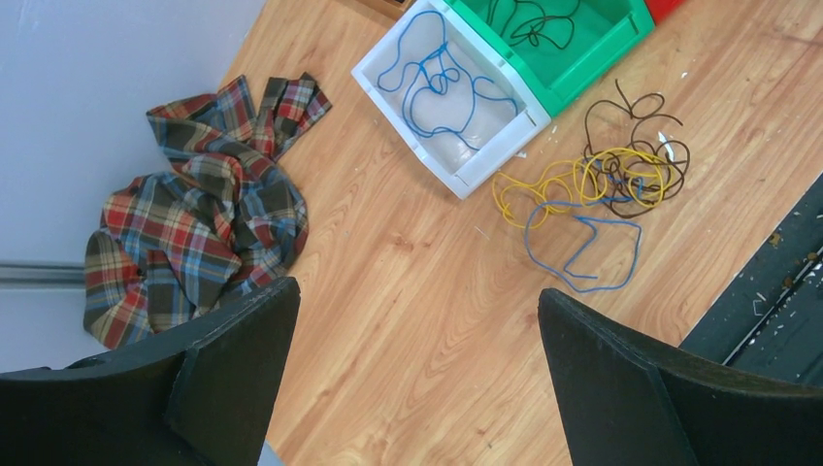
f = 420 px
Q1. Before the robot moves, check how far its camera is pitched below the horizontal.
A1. 64°.

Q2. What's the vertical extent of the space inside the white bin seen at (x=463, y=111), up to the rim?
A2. 7.4 cm.

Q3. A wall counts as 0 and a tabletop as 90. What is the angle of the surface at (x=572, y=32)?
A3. 87°.

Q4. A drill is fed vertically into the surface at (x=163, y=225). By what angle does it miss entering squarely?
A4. 7°.

